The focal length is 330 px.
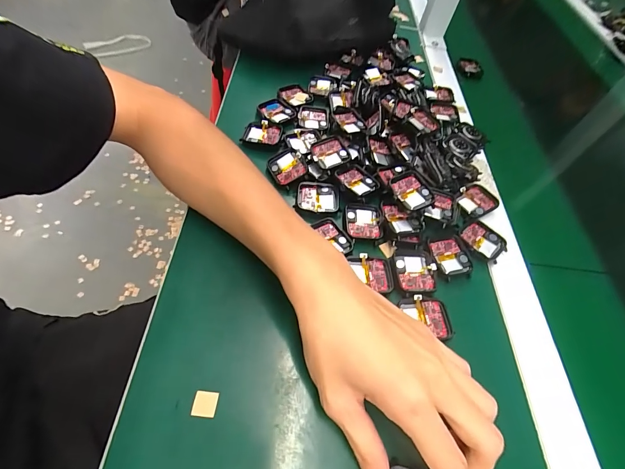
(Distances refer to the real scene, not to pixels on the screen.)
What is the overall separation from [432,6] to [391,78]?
196 mm

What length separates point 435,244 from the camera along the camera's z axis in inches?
12.56

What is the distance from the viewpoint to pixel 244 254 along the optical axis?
29.2cm

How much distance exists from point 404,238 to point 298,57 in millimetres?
311

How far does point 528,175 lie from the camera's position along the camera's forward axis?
2.867 ft

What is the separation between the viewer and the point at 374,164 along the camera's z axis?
355 mm

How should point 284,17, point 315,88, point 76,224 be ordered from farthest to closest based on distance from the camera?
point 76,224, point 284,17, point 315,88

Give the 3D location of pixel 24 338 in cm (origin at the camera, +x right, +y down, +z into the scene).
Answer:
(-31.9, 11.4, 36.0)

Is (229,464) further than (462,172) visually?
No

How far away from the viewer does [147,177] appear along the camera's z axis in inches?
51.96

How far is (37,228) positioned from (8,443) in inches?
40.68

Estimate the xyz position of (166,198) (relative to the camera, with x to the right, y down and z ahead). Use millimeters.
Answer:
(-574, -142, 1279)

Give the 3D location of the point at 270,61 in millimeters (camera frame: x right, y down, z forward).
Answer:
(-63, -258, 486)

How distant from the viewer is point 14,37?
8.93 inches

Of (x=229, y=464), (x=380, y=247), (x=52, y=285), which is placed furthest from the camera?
(x=52, y=285)

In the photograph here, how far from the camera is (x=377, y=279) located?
292 millimetres

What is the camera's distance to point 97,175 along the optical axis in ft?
4.18

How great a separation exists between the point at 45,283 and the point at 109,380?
89.8 centimetres

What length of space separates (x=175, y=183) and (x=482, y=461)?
30.6 centimetres

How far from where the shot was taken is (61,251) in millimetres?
1079

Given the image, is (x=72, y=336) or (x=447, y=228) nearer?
(x=447, y=228)

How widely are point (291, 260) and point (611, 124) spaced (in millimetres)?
854

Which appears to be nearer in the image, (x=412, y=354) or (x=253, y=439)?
(x=412, y=354)
